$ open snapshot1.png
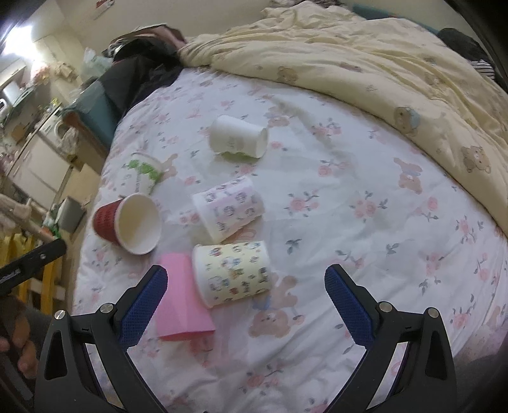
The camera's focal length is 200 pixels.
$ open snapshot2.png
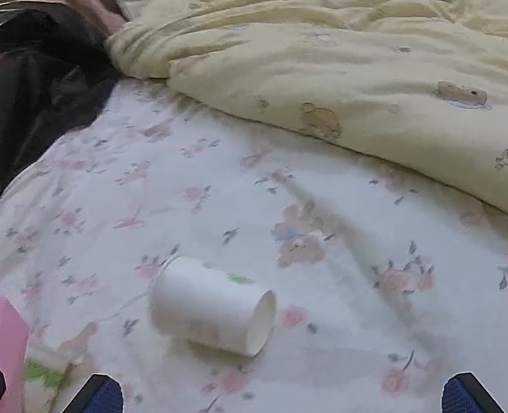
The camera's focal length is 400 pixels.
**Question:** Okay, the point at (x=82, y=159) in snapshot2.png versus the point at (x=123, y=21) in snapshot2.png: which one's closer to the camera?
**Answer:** The point at (x=82, y=159) in snapshot2.png.

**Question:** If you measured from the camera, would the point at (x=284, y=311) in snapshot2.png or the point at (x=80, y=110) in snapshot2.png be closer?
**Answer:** The point at (x=284, y=311) in snapshot2.png.

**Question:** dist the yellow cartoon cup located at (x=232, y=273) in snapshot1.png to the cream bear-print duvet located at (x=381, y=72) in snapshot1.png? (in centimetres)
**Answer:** 49.8 cm.

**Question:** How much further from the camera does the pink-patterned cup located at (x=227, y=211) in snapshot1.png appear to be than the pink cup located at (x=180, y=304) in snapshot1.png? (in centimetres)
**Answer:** 4.4 cm.

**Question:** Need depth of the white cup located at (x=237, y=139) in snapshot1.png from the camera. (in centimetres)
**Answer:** 28.6 cm.

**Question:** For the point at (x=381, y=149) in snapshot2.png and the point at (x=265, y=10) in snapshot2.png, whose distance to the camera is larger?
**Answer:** The point at (x=265, y=10) in snapshot2.png.

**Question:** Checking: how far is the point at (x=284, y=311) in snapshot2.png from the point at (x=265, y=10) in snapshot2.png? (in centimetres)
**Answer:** 55.0 cm.

